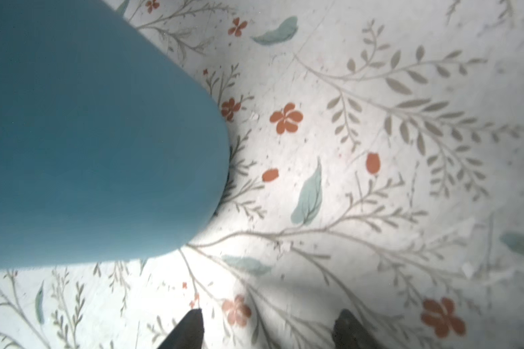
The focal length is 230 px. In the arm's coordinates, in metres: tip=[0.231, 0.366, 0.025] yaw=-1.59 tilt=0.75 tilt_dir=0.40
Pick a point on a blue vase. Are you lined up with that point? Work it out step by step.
Blue vase: pixel (94, 145)
Spot straight below the gripper: (277, 313)
Gap right in the picture ≈ -0.028 m
Gap up in the picture ≈ 0.055 m
Picture right, in the arm's axes = (cos(yaw), sin(yaw)) = (cos(-1.59), sin(-1.59)) = (-0.019, -1.000)
Picture up, in the arm's axes = (-sin(yaw), cos(yaw)) = (1.000, -0.019)
Move = gap right × picture right + gap up × picture up = -0.028 × (-0.019, -1.000) + 0.055 × (1.000, -0.019) = (0.056, 0.027) m
New position = tip + move = (0.231, 0.366) + (0.056, 0.027) = (0.287, 0.393) m
Length of the move = √(0.056² + 0.027²) = 0.062 m
Lined up (within 0.02 m)? 0.062 ≥ 0.02, so no
